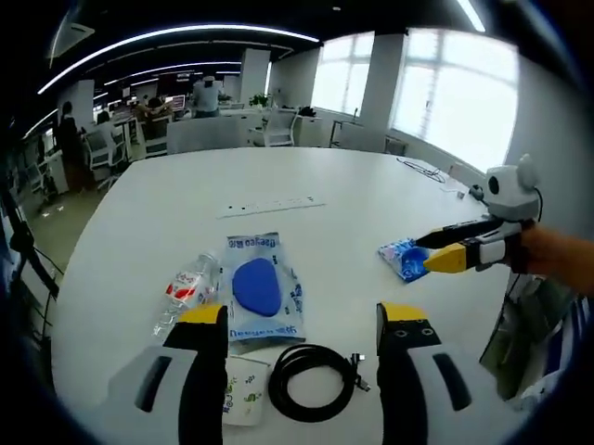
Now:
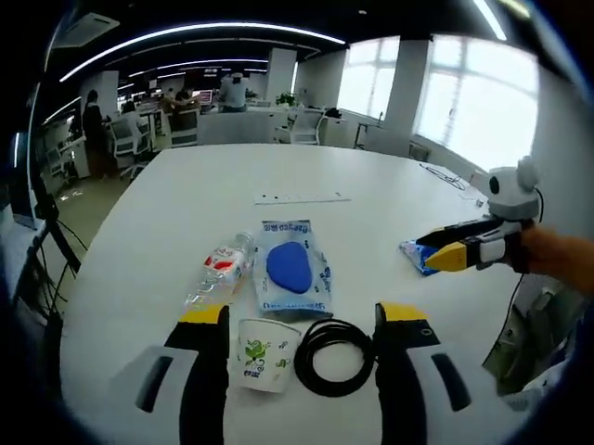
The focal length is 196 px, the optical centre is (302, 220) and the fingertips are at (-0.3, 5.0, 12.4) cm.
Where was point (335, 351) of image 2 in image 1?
[311, 377]
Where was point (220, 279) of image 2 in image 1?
[181, 309]
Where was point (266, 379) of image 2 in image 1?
[237, 414]
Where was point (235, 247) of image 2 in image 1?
[196, 272]
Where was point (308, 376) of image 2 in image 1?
[285, 404]
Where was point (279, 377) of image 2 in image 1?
[251, 411]
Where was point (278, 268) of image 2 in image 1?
[246, 289]
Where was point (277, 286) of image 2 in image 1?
[245, 309]
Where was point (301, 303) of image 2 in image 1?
[270, 328]
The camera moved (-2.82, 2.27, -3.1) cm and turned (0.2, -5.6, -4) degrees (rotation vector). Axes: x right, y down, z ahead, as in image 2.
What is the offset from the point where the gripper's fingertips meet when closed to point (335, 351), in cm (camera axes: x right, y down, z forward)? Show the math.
Match in image 1: (311, 377)
Lens distortion: too large to triangulate
Depth by eye ≈ 22.1 cm
Right of the camera ≈ 4.5 cm
Down from the camera ≈ 18.0 cm
Offset = (right, down, depth) - fingertips = (4.5, 18.0, 22.1) - (-0.3, 5.0, 12.4) = (4.8, 13.0, 9.7) cm
Would the fingertips close on that exact spot? no
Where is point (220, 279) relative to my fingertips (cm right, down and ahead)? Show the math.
Match in image 1: (181, 309)
Lens distortion: too large to triangulate
Depth by eye ≈ 23.5 cm
Right of the camera ≈ -10.9 cm
Down from the camera ≈ 7.8 cm
Offset = (right, down, depth) - fingertips = (-10.9, 7.8, 23.5) - (-0.3, 5.0, 12.4) = (-10.6, 2.8, 11.1) cm
Would the fingertips close on that exact spot? no
